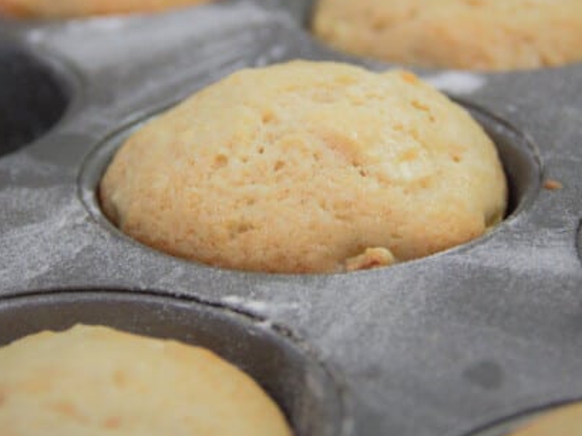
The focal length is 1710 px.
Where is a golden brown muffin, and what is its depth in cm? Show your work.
Position in the image: (308, 173)
Endpoints: (103, 178), (501, 167)
Span in pixels = sqrt((501 - 103)^2 + (178 - 167)^2) = 398 px
Actual span ≈ 6.4 cm
Distance from the camera = focal length * actual span / span in pixels = 1710 * 6.4 / 398 = 27.5 cm
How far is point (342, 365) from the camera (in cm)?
23.8
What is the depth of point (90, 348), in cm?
24.2
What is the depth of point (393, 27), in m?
0.34
